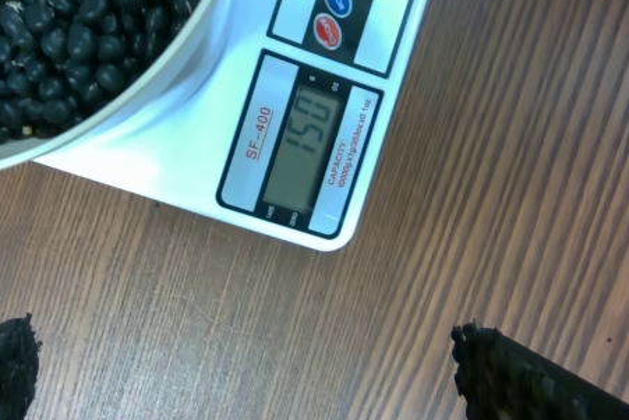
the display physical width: 2.1 cm
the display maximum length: 5.0 cm
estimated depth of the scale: 18.8 cm
